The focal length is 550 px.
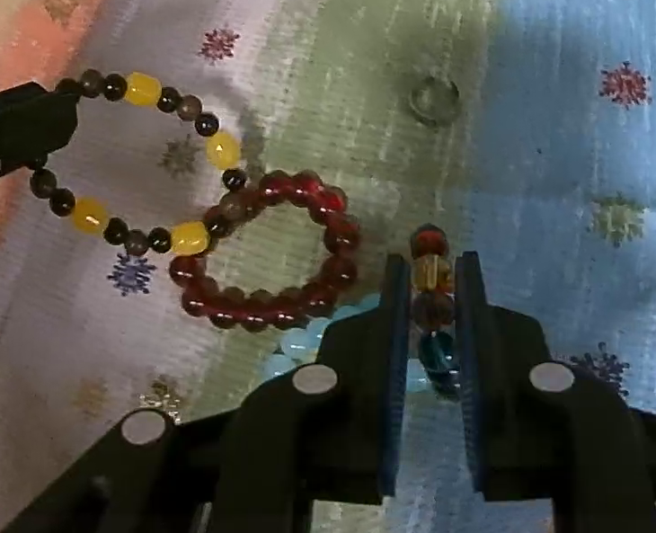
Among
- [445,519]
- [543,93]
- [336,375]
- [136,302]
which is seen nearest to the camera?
[336,375]

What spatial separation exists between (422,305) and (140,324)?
0.485ft

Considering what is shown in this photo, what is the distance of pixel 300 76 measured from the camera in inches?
9.33

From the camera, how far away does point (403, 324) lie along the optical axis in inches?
3.97

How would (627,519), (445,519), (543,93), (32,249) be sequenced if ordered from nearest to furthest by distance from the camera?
(627,519)
(445,519)
(543,93)
(32,249)

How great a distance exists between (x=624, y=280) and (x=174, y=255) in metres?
0.177

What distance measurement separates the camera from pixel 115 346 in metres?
0.226

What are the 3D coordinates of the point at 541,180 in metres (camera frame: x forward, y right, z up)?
(0.194, 0.079, 0.031)

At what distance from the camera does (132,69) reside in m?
0.266

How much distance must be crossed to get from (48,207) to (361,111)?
167 millimetres

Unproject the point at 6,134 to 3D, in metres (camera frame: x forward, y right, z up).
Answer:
(0.140, -0.096, 0.032)

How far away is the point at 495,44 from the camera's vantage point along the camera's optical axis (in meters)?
0.213

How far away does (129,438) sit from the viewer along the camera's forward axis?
2.95 inches

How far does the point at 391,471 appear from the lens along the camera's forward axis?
0.079 m

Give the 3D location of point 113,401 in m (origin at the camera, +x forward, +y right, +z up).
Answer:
(0.221, -0.093, -0.061)

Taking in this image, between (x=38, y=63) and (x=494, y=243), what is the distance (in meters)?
0.285

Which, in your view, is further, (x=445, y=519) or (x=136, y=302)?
(x=136, y=302)

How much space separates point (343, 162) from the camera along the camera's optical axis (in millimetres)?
220

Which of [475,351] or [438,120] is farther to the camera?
[438,120]

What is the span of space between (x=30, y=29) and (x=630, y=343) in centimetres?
38.0

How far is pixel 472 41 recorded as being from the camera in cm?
21.7

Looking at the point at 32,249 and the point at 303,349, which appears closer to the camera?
the point at 303,349

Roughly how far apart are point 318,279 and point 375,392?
12.7cm
